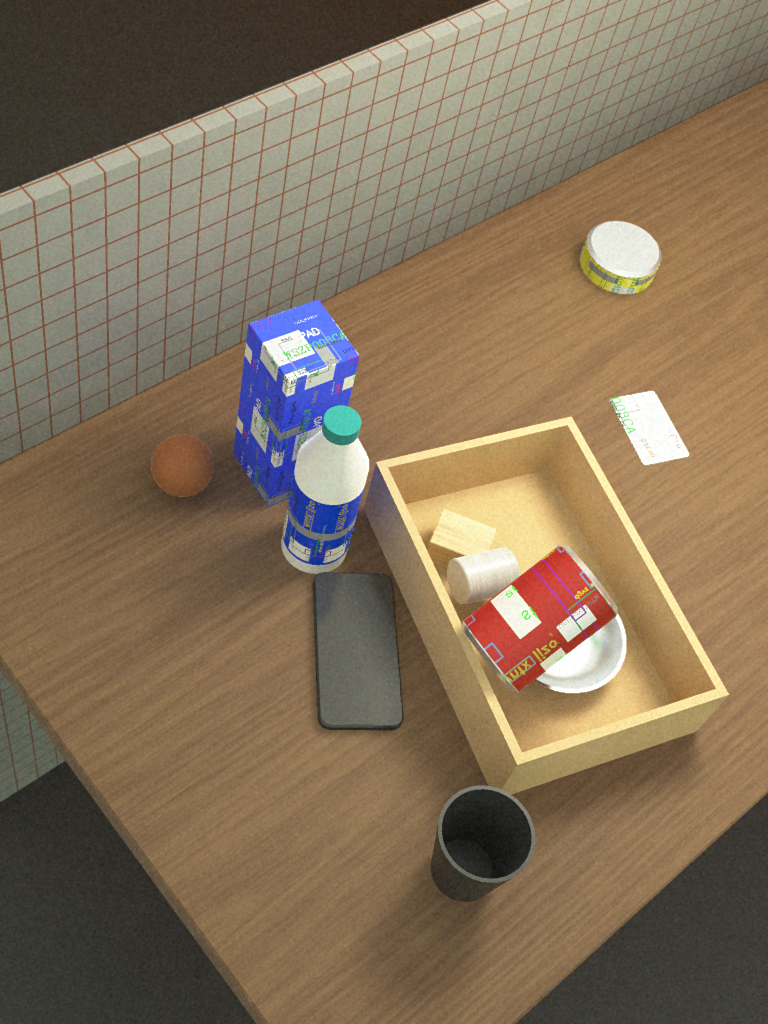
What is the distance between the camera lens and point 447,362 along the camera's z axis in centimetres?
132.6

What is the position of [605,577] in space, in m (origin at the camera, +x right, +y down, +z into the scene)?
(0.207, 0.061, 1.208)

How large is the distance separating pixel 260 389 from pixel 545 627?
31.3cm

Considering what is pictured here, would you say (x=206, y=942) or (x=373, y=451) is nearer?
(x=206, y=942)

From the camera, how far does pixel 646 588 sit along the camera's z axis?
1.144 metres

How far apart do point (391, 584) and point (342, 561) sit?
0.051 metres

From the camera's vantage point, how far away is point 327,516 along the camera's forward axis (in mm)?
1084

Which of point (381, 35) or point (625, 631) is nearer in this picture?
point (625, 631)

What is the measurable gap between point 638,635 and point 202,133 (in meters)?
0.591

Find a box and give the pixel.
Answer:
(289, 392)

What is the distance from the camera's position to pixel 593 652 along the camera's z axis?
1.154m

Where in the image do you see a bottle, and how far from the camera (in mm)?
(325, 494), 1058 mm

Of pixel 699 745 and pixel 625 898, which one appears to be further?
pixel 699 745

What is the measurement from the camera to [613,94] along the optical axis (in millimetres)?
1575

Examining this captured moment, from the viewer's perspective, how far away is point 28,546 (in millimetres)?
1129

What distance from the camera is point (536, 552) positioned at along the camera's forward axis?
3.971 ft

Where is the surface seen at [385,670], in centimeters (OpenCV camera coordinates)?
(0.1, 13.6, 111.0)

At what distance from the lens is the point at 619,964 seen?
6.334 feet

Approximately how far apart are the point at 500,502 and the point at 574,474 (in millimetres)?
75
